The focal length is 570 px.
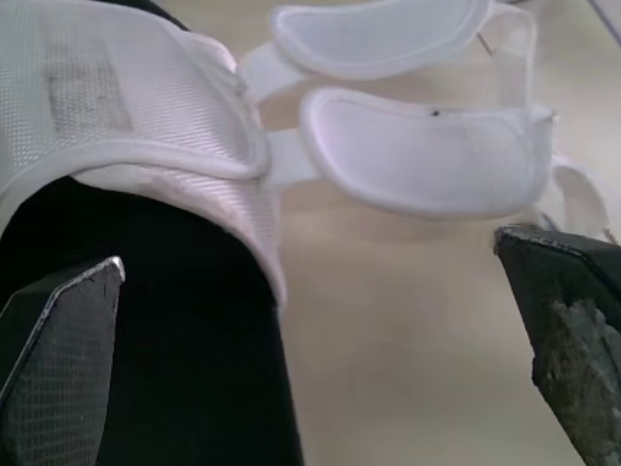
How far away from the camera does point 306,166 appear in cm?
15.6

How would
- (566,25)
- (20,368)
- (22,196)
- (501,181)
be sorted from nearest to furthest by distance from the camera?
(20,368)
(22,196)
(501,181)
(566,25)

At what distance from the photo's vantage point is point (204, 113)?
0.148 metres

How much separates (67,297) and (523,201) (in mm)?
132

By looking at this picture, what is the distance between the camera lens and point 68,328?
0.075 m

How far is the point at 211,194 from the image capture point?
0.448 ft

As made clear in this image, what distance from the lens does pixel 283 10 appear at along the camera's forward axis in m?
0.185

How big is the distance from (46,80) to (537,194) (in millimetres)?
139

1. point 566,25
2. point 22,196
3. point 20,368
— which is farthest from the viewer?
point 566,25

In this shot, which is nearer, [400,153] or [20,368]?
[20,368]

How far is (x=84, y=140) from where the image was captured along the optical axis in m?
0.128

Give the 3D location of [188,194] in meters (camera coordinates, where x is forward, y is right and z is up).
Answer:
(0.133, -0.030, 0.009)

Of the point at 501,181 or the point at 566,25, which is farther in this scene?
the point at 566,25

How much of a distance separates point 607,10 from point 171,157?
0.325 metres

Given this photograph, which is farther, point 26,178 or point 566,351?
point 26,178

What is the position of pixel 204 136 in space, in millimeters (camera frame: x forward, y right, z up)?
(143, -28, 25)

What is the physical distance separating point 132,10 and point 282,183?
0.069 metres

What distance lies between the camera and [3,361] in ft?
0.203

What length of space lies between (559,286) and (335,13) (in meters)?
0.144

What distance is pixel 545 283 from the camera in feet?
0.285

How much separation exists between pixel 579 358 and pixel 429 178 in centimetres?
8.8

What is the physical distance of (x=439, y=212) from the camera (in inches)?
6.23

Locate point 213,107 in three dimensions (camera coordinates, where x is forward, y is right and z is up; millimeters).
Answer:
(151, -27, 34)
